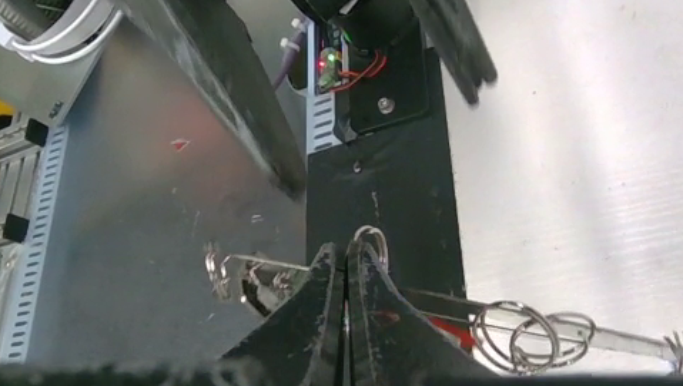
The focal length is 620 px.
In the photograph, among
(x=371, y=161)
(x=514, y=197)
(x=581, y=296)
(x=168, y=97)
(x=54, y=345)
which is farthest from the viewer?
(x=168, y=97)

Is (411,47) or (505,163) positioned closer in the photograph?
(505,163)

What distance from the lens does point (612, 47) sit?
16.84 inches

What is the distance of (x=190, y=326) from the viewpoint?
0.53 m

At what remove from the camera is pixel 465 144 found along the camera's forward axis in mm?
459

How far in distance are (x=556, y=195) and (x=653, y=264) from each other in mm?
74

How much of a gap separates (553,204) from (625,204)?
44 mm

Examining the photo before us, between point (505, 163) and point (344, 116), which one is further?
point (344, 116)

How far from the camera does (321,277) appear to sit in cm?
11.7

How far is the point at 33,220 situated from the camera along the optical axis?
0.70 m

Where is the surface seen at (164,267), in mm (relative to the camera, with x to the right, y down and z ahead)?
(-162, 68, 569)

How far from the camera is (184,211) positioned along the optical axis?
58.3cm

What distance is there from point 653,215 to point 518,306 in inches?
3.97

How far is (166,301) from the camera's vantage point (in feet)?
1.82

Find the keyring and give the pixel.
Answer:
(571,335)

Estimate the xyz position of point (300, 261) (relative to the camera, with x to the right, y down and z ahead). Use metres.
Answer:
(-0.033, 0.055, 0.495)

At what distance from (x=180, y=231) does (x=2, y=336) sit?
0.821ft

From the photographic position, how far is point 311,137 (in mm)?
537
